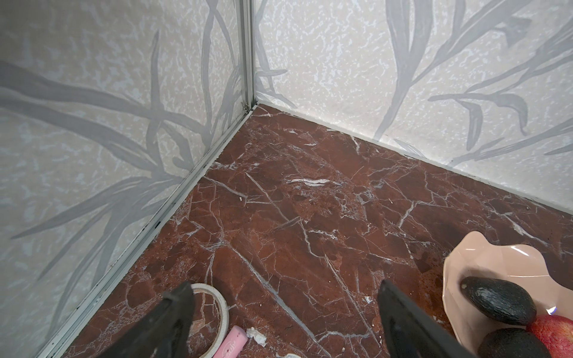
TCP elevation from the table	25.4 cm
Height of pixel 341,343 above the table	0.0 cm
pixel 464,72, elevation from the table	18.7 cm
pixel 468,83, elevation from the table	17.2 cm
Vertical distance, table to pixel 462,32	24.3 cm
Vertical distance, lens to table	35.9 cm
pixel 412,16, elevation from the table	24.7 cm
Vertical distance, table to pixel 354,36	19.5 cm
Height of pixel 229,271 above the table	0.0 cm
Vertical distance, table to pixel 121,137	12.2 cm
